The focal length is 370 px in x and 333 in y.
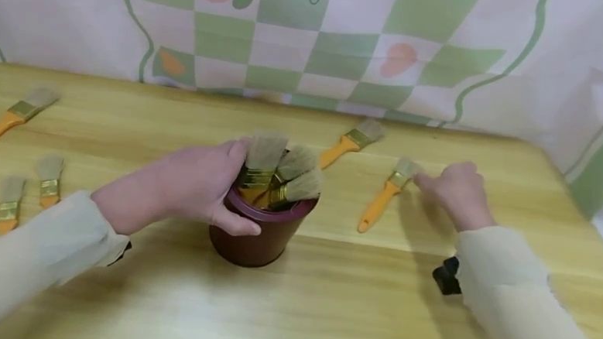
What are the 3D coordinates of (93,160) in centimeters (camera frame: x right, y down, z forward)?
(-29.0, -1.2, 47.8)

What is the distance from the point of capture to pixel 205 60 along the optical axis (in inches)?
21.40

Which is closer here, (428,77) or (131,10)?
(131,10)

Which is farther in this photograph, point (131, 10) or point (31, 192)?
point (131, 10)

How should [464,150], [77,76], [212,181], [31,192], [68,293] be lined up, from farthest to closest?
[464,150] → [77,76] → [31,192] → [68,293] → [212,181]

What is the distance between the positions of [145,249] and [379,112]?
47.6 centimetres

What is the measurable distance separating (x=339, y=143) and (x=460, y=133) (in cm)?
24.9

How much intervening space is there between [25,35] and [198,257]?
483 millimetres

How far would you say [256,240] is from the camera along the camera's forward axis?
438 mm

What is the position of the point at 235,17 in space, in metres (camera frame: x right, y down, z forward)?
(-0.084, -0.223, 0.462)

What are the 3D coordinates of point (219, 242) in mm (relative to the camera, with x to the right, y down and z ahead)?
(-100, 100, 459)

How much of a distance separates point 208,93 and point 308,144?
7.97 inches

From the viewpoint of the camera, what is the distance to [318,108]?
673 mm

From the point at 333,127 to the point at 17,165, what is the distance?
0.484 meters

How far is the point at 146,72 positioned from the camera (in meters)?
0.591

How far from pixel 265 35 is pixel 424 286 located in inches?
16.08

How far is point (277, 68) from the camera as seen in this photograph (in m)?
0.554

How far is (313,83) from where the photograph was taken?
58.5 cm

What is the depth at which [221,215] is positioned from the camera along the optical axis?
34.7cm

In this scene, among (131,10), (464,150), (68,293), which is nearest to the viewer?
(68,293)

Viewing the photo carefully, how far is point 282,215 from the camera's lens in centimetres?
37.0

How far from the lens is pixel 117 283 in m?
0.403

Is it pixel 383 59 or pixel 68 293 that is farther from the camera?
pixel 383 59
